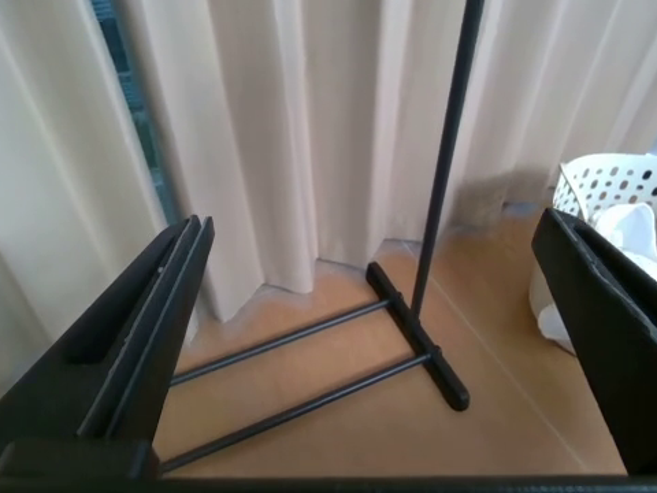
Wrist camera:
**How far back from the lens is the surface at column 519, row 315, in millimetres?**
The camera is 1059 millimetres from the surface at column 519, row 315.

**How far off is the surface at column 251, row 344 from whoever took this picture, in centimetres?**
It's roughly 101.4 centimetres from the lens.

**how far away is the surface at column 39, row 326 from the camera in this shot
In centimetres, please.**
85.9 centimetres from the camera.

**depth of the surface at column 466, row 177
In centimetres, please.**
Around 114.2 centimetres.

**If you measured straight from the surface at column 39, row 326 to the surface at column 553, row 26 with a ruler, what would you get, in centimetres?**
~115.2 centimetres

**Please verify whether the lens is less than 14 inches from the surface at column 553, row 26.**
Nope

